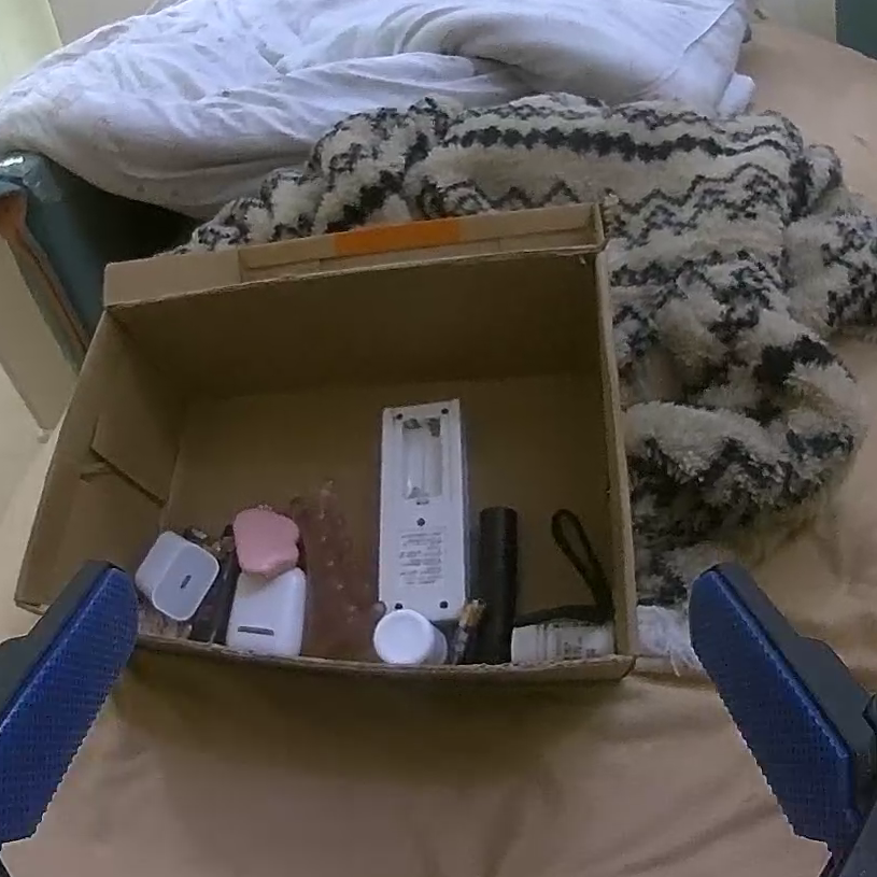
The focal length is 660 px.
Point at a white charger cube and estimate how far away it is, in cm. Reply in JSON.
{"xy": [174, 577], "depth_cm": 32.8}
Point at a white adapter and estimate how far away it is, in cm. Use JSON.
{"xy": [267, 612], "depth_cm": 32.4}
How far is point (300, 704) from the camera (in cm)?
29.8
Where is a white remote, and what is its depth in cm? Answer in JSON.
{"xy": [421, 494], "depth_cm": 33.9}
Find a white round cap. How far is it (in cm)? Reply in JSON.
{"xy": [406, 636], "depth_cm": 27.5}
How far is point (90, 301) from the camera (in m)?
0.68
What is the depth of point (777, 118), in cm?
54.3
